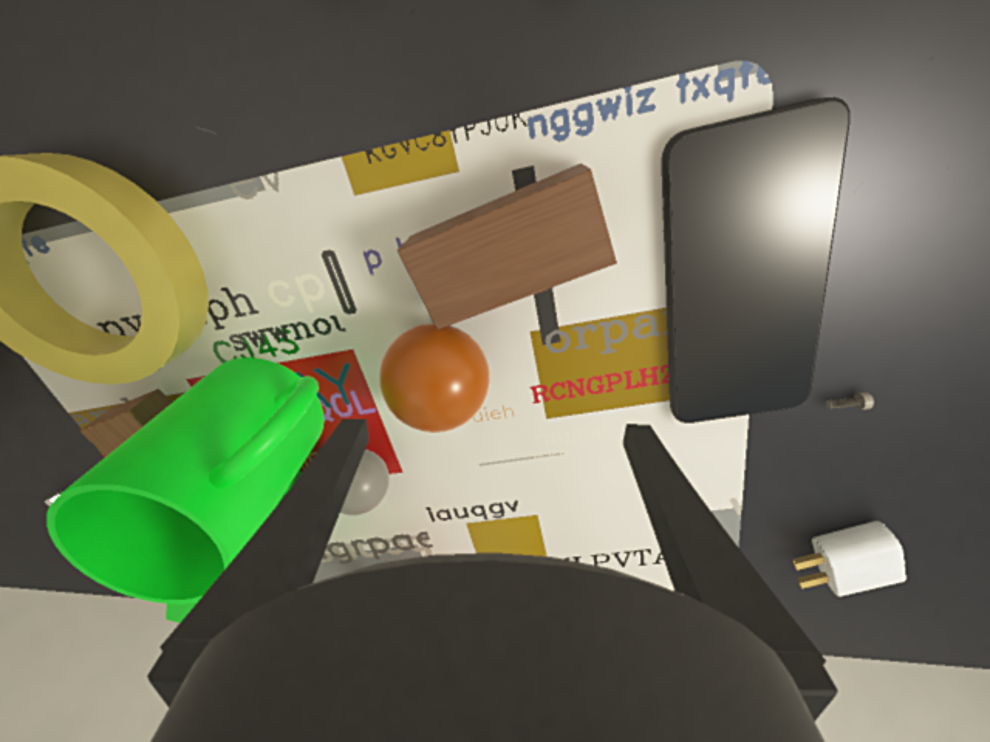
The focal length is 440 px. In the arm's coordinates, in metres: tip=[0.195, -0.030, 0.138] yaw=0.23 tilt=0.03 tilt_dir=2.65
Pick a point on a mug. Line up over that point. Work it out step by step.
Mug: at (191, 483)
Going straight down, the gripper lands at: (504, 293)
Error right in the image ~ -0.123 m
Error up in the image ~ -0.050 m
Image right, in the arm's axes = (cos(yaw), sin(yaw)) = (cos(0.23), sin(0.23)) = (0.974, 0.228)
Image up, in the arm's axes = (-sin(yaw), cos(yaw)) = (-0.228, 0.974)
Move = error right * image right + error up * image up = -0.123 * (0.974, 0.228) + (-0.050) * (-0.228, 0.974) = (-0.108, -0.077) m
Target = tip + move = (0.195, -0.030) + (-0.108, -0.077) = (0.087, -0.107) m
Distance to move = sqrt((-0.108)**2 + (-0.077)**2) = 0.133 m
Already lined up (within 0.02 m)? 0.133 >= 0.02, so no
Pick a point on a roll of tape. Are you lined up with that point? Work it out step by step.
Roll of tape: at (135, 241)
Going straight down, the gripper lands at: (504, 293)
Error right in the image ~ -0.168 m
Error up in the image ~ 0.028 m
Image right, in the arm's axes = (cos(yaw), sin(yaw)) = (cos(0.23), sin(0.23)) = (0.974, 0.228)
Image up, in the arm's axes = (-sin(yaw), cos(yaw)) = (-0.228, 0.974)
Move = error right * image right + error up * image up = -0.168 * (0.974, 0.228) + 0.028 * (-0.228, 0.974) = (-0.170, -0.011) m
Target = tip + move = (0.195, -0.030) + (-0.170, -0.011) = (0.025, -0.041) m
Distance to move = sqrt((-0.170)**2 + (-0.011)**2) = 0.170 m
Lined up (within 0.02 m)? 0.170 >= 0.02, so no
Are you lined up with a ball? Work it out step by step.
Ball: at (433, 377)
Going straight down, the gripper lands at: (504, 293)
Error right in the image ~ -0.030 m
Error up in the image ~ -0.022 m
Image right, in the arm's axes = (cos(yaw), sin(yaw)) = (cos(0.23), sin(0.23)) = (0.974, 0.228)
Image up, in the arm's axes = (-sin(yaw), cos(yaw)) = (-0.228, 0.974)
Move = error right * image right + error up * image up = -0.030 * (0.974, 0.228) + (-0.022) * (-0.228, 0.974) = (-0.024, -0.028) m
Target = tip + move = (0.195, -0.030) + (-0.024, -0.028) = (0.171, -0.058) m
Distance to move = sqrt((-0.024)**2 + (-0.028)**2) = 0.037 m
Lined up (within 0.02 m)? 0.037 >= 0.02, so no
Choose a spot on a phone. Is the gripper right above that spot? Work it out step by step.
Phone: at (749, 255)
Going straight down, the gripper lands at: (504, 293)
Error right in the image ~ 0.115 m
Error up in the image ~ 0.025 m
Image right, in the arm's axes = (cos(yaw), sin(yaw)) = (cos(0.23), sin(0.23)) = (0.974, 0.228)
Image up, in the arm's axes = (-sin(yaw), cos(yaw)) = (-0.228, 0.974)
Move = error right * image right + error up * image up = 0.115 * (0.974, 0.228) + 0.025 * (-0.228, 0.974) = (0.106, 0.051) m
Target = tip + move = (0.195, -0.030) + (0.106, 0.051) = (0.301, 0.021) m
Distance to move = sqrt(0.106**2 + 0.051**2) = 0.118 m
Lined up (within 0.02 m)? 0.118 >= 0.02, so no
